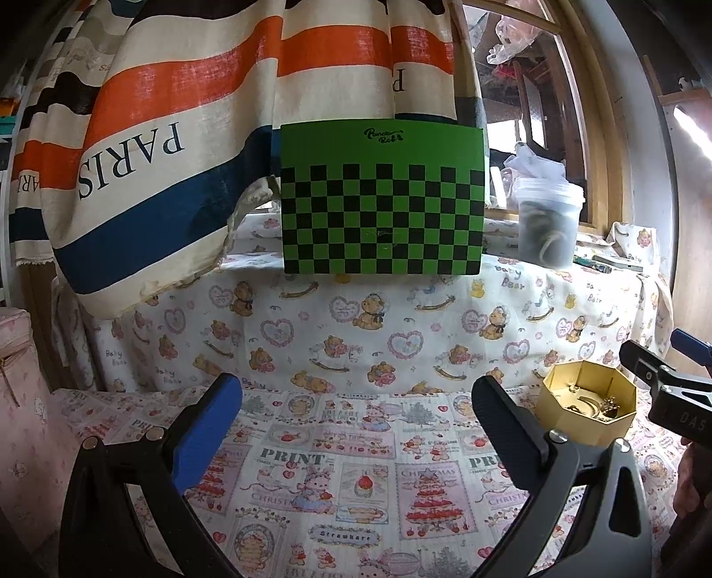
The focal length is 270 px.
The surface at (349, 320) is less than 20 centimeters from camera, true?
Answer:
No.
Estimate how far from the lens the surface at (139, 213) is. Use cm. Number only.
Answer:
19.6
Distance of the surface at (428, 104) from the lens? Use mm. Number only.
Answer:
268
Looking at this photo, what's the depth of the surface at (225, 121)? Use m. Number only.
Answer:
0.219
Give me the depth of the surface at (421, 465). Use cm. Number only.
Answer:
18.7
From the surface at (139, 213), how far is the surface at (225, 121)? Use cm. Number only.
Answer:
12.8
